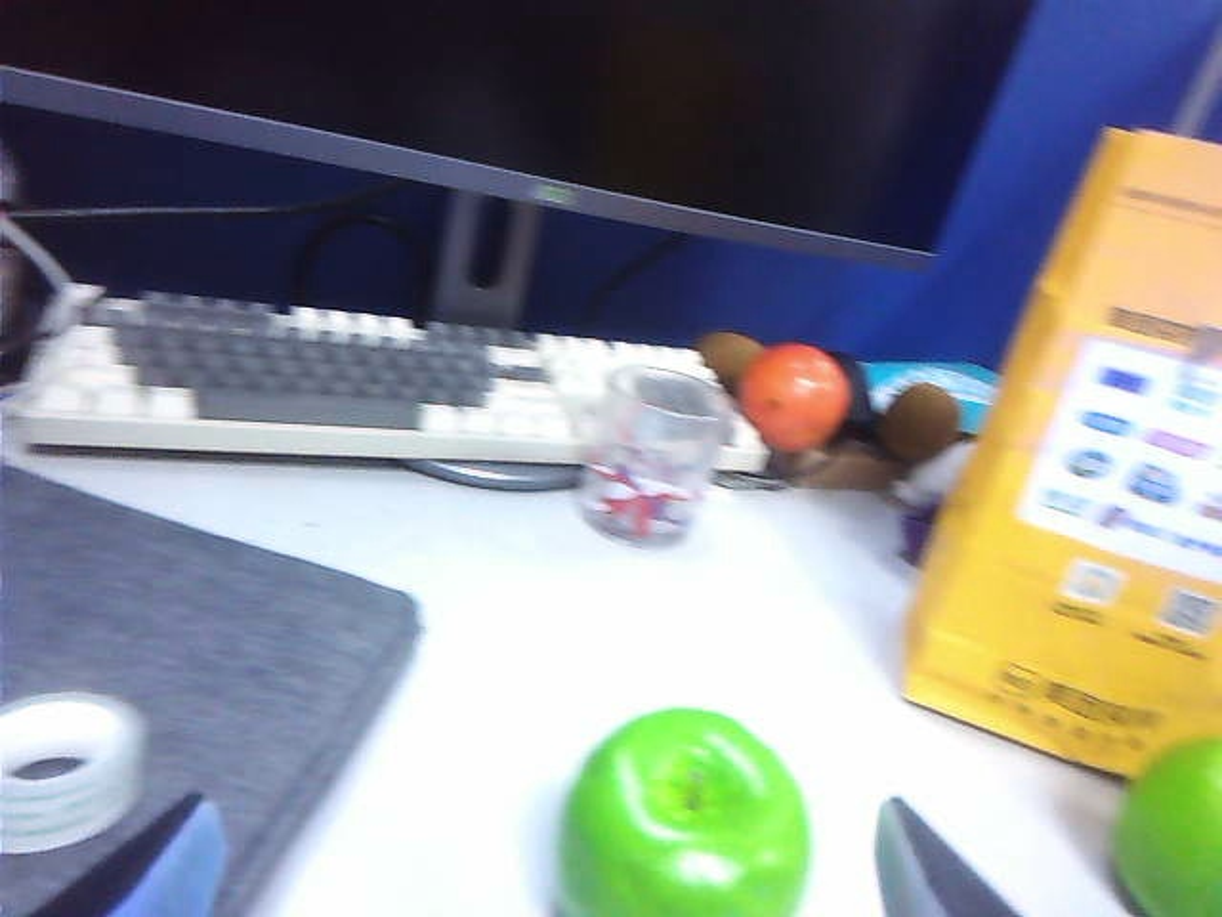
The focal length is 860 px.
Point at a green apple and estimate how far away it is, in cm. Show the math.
Location: (686, 816)
Endpoints: (564, 812), (806, 812)
Apparent size = 806 − 564 = 242 px
Physical size ≈ 7.3 cm
Depth = focal length × physical size / apparent size = 860 × 7.3 / 242 = 25.9 cm
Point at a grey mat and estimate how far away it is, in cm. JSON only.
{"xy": [174, 652], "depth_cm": 31.4}
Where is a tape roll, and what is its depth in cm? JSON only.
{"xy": [67, 770], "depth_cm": 25.3}
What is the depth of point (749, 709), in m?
0.404
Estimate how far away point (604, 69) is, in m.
0.491
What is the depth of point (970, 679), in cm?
41.5
